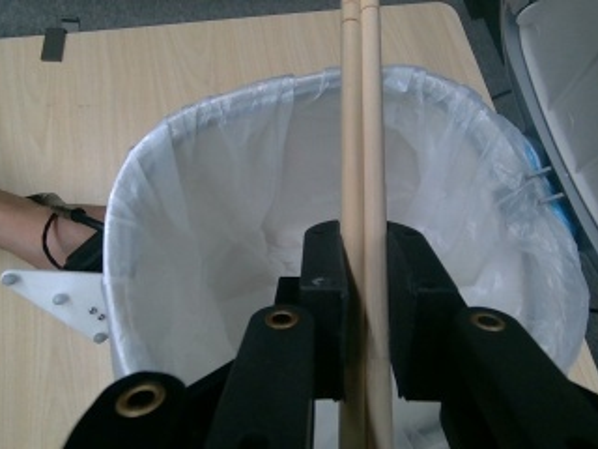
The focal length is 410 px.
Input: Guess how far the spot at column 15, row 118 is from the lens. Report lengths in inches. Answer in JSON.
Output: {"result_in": 17.7}
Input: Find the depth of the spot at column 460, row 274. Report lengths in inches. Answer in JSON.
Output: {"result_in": 9.4}
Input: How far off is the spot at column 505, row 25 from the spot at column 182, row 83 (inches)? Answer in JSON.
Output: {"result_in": 15.1}
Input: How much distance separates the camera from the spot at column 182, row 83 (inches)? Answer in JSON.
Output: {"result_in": 18.9}
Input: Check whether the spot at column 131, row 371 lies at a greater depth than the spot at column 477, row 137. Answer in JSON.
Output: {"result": false}
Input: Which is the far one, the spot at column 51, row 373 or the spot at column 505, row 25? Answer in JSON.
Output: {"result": "spot at column 51, row 373"}
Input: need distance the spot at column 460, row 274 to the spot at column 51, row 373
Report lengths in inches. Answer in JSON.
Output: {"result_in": 14.5}
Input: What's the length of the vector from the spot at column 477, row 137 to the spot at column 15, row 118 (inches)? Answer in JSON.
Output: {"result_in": 18.5}
